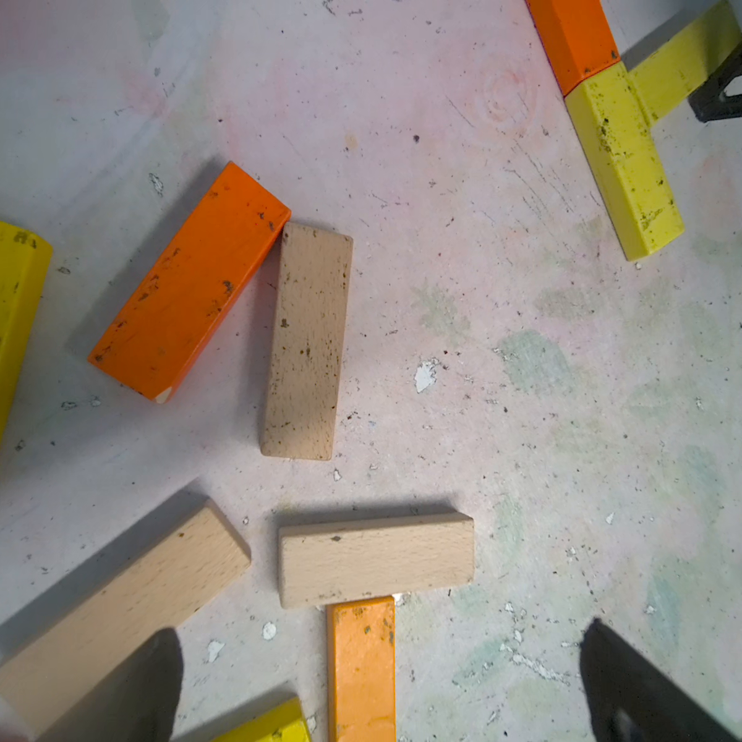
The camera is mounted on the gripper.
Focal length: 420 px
Question: The length of the orange block located at <148, 349> is what, in cm?
Answer: 8.6

Question: Can you estimate how far the orange bar located at <593, 50> is from the orange block located at <148, 349>, in cm?
Answer: 24.3

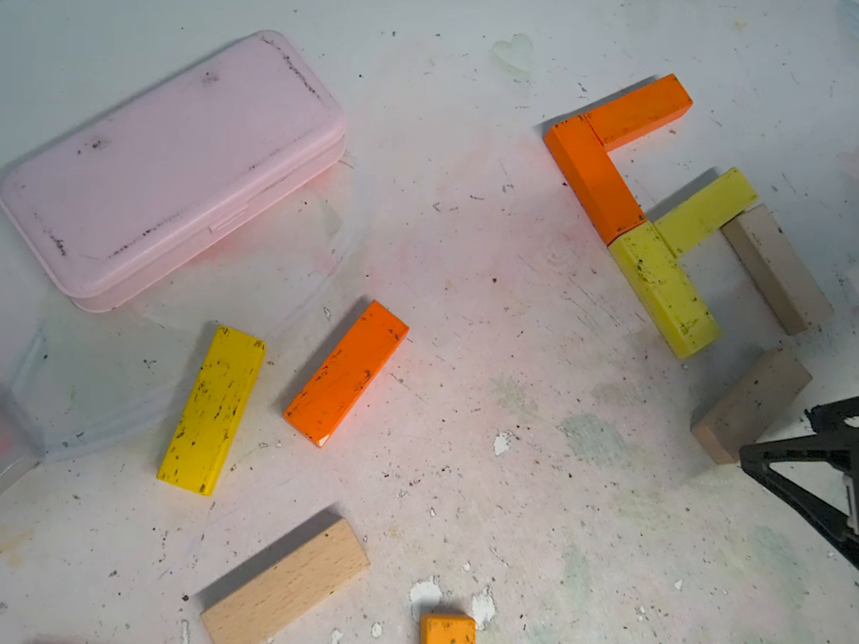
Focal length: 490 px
Question: The length of the pink case is what, in cm?
Answer: 19.3

Question: Can you estimate how far the orange bar located at <581, 156> is from the yellow block located at <197, 455>, in cm?
Answer: 31.7

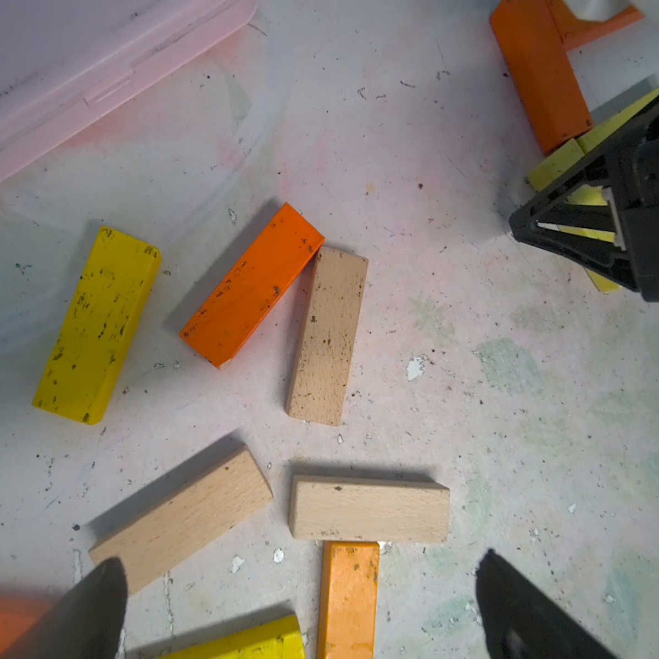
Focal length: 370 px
Question: Can you estimate how far the orange block located at <263, 275> is from the orange bar located at <523, 23>, in cm?
Answer: 21.6

